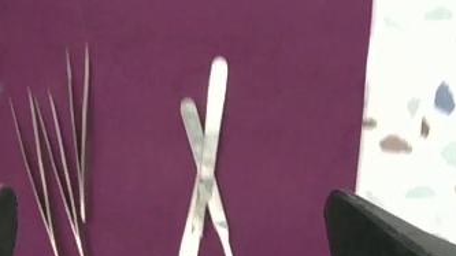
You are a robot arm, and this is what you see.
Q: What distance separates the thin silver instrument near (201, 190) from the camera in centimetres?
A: 38.0 cm
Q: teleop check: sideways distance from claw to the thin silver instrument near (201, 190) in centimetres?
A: Right by 2.0 cm
